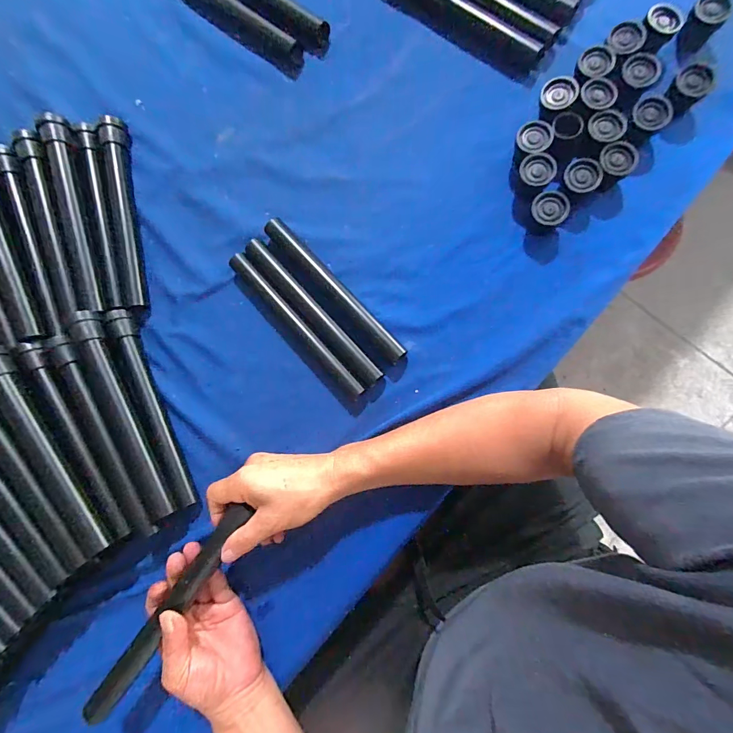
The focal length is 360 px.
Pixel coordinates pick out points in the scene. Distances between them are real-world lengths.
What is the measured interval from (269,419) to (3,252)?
13.98 inches

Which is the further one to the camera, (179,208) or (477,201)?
(179,208)

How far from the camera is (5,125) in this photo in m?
0.512

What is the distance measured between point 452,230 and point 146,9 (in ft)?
1.711

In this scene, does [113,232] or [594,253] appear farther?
[113,232]

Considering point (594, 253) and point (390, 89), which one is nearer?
point (594, 253)

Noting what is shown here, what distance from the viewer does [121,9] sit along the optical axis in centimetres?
50.1

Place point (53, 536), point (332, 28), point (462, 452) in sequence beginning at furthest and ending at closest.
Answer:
point (332, 28), point (53, 536), point (462, 452)

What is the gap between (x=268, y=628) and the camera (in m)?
0.397

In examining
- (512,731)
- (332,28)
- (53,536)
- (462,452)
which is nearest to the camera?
(512,731)

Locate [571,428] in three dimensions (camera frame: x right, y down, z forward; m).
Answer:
(0.166, 0.050, 0.294)

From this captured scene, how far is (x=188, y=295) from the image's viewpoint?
45.2 cm

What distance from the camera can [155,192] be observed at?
1.521ft

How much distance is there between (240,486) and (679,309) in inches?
46.04

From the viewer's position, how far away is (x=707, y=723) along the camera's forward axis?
0.471 ft

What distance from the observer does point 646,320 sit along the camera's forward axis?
3.304 feet

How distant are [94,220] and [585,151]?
1.838 ft

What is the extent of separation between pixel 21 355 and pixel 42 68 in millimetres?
432

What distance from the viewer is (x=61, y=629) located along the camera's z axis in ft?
1.341

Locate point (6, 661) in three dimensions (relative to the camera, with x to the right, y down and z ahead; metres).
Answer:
(-0.381, 0.312, 0.384)

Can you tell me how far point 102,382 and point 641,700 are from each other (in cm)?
50.4

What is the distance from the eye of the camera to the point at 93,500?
0.385 m

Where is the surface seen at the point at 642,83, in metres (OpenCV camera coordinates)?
(0.274, -0.281, 0.360)
